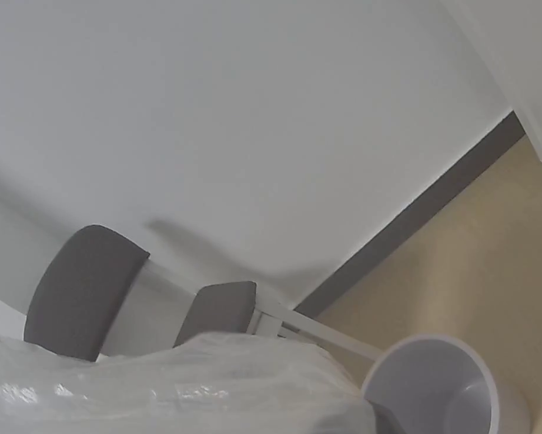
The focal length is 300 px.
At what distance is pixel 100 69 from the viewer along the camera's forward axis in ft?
2.18

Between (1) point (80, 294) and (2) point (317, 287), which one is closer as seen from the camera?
(1) point (80, 294)

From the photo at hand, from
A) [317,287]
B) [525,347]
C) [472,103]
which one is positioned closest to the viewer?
[525,347]

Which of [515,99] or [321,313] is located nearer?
[515,99]

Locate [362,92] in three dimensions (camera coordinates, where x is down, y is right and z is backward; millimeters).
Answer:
(-292, 198, -656)

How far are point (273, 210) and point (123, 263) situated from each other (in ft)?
1.34

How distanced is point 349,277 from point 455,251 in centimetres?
36.4

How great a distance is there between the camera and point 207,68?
658mm

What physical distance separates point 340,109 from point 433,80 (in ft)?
0.77

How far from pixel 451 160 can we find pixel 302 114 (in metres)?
0.41

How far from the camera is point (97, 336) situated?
2.254 ft

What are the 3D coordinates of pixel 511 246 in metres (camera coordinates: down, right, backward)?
(0.057, 0.528, -0.533)

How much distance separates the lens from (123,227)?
2.907 feet

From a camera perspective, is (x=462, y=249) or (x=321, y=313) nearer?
(x=462, y=249)

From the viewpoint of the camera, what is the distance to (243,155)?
0.76 m

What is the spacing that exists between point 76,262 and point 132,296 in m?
0.26

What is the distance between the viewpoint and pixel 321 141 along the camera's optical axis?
28.57 inches

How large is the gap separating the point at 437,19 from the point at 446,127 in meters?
0.27

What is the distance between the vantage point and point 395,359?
1.342 feet

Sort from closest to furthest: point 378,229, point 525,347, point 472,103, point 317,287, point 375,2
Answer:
point 525,347 < point 375,2 < point 472,103 < point 378,229 < point 317,287

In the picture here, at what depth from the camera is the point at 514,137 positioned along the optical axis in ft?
2.12

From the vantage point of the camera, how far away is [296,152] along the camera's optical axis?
2.446 ft

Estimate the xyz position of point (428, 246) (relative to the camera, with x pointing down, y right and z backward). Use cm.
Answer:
(7.7, 43.4, -76.5)
